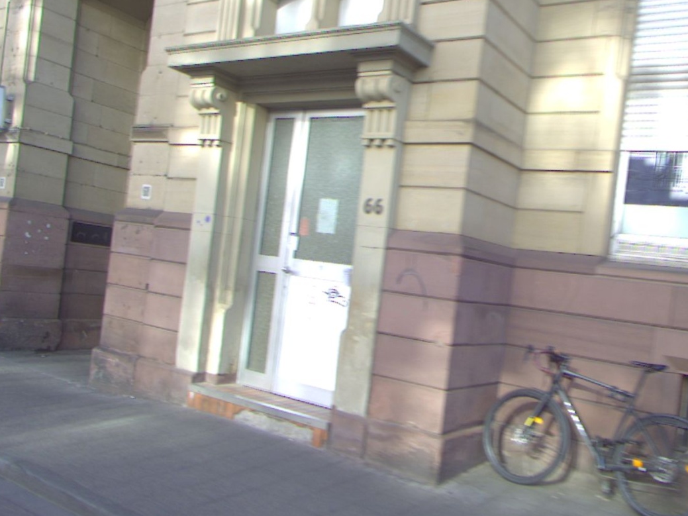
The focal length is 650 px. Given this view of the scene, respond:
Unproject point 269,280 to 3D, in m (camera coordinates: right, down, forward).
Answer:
(-0.67, 0.21, 6.39)

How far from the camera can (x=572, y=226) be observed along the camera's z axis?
5.16 m

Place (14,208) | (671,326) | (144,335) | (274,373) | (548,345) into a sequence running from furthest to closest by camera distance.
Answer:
(14,208) > (144,335) > (274,373) > (548,345) > (671,326)

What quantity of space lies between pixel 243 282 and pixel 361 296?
176 centimetres

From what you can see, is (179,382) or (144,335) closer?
(179,382)

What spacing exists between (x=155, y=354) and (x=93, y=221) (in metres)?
3.77

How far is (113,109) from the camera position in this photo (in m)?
9.99

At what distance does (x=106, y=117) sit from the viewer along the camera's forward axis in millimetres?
9964

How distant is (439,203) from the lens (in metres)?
4.95

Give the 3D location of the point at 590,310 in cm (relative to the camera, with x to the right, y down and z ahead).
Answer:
(194, 39, 490)

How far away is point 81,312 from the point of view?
981cm

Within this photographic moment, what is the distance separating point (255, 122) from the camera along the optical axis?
21.4 ft

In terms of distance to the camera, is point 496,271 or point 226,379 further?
point 226,379

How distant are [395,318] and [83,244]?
6156mm

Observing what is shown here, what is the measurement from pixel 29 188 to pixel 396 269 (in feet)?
19.8

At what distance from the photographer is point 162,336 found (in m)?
6.72

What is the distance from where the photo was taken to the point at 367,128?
5.26 metres

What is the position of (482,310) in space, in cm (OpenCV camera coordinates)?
(109, 39, 503)

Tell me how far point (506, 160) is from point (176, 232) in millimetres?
3296

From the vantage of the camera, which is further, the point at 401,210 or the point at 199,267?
the point at 199,267

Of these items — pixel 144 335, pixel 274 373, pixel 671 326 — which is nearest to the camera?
pixel 671 326

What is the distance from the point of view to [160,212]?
7.06m

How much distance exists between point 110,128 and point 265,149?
4.28 meters
